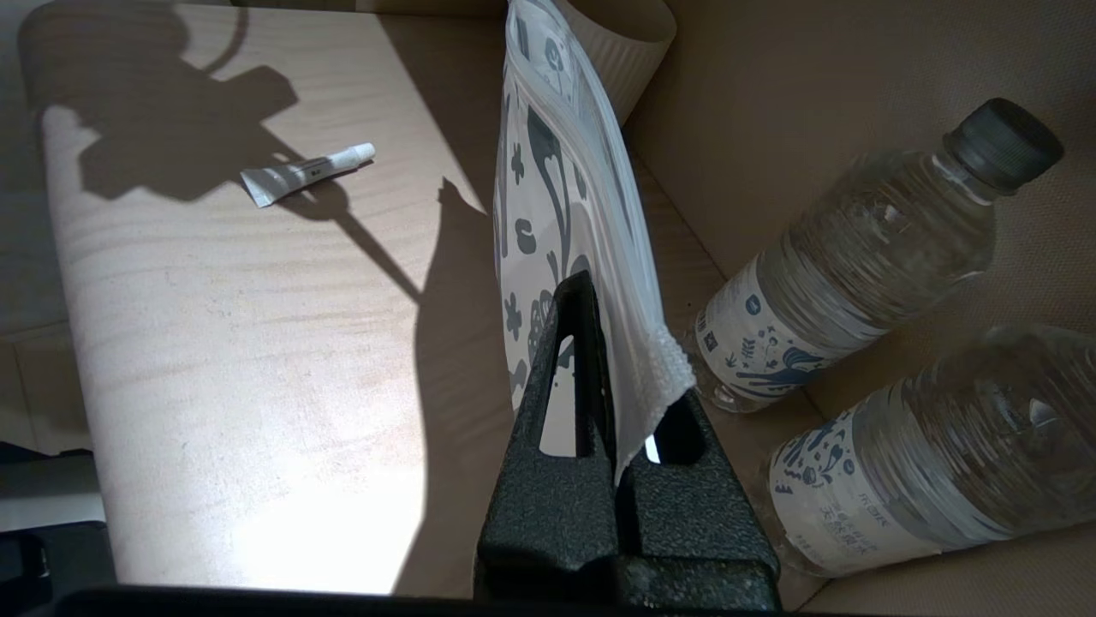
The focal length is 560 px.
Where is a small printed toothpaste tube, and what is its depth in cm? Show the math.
Location: (276, 181)
Edges: (247, 190), (363, 164)
Size in pixels = sqrt((363 - 247)^2 + (190 - 164)^2) = 119 px
Physical size ≈ 6.2 cm
Distance = focal length * physical size / size in pixels = 560 * 6.2 / 119 = 29.2 cm
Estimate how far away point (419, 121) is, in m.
0.365
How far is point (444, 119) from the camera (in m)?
0.375
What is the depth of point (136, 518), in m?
0.206
